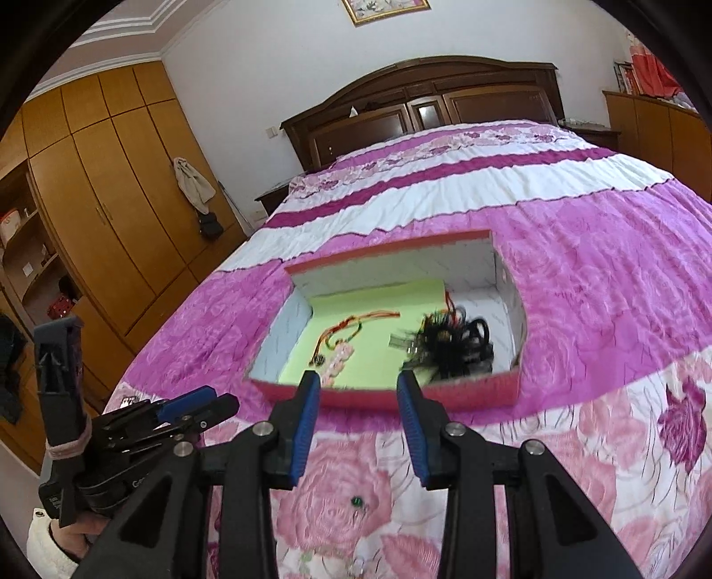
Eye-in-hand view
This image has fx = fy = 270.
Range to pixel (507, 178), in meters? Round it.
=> 0.55 m
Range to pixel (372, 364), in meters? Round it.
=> 0.29 m
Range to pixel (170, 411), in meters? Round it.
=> 0.17 m
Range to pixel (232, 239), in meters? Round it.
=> 2.27 m
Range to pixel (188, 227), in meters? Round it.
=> 1.84 m
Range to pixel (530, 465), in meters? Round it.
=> 0.06 m
